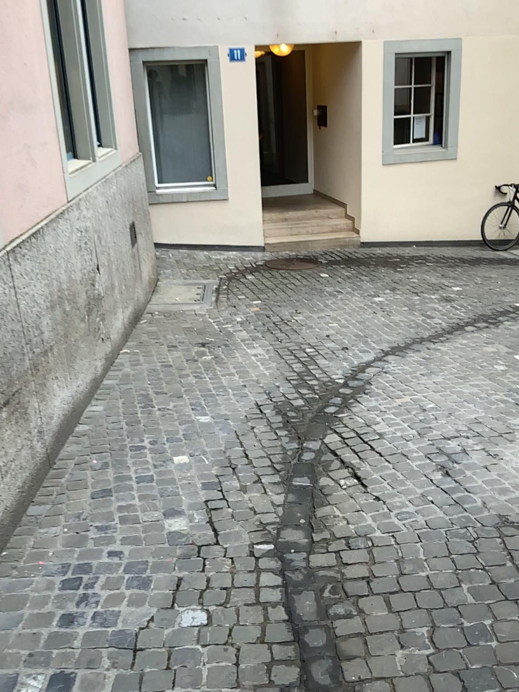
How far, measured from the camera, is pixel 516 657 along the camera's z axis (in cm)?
227

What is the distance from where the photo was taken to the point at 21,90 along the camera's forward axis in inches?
148

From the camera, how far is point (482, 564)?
277cm

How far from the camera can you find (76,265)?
4.57m

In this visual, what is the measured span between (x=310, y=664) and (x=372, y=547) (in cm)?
74

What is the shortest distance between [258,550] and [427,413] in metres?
1.75

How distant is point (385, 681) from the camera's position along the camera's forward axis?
222 cm

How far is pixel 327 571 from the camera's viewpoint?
2.83 meters

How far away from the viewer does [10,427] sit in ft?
10.3

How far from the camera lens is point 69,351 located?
4262 millimetres

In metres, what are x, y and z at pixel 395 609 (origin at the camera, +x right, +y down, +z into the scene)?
(0.48, 0.92, 2.56)

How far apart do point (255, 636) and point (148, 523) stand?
3.02 ft

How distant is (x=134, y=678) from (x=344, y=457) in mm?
1825

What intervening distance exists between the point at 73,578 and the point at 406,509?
4.74 ft

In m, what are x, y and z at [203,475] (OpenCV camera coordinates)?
(-0.28, 0.65, 3.72)

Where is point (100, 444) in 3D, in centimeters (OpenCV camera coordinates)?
(-88, 54, 407)

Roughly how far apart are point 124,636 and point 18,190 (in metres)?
2.22

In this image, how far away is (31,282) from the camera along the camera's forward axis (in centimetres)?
361
